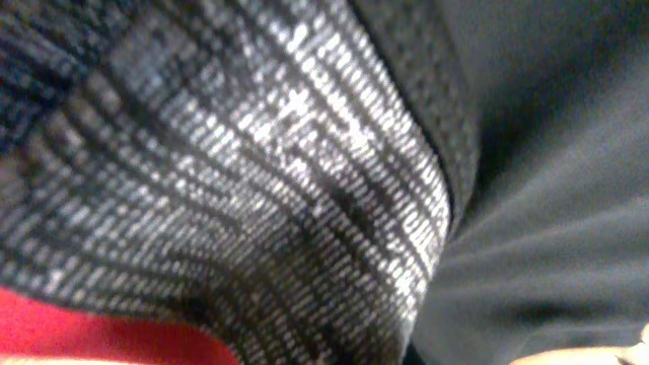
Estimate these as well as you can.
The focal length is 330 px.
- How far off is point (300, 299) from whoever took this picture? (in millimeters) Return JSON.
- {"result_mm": 70}
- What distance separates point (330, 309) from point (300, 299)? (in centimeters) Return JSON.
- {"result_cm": 0.7}
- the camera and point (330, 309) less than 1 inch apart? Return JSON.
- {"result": false}
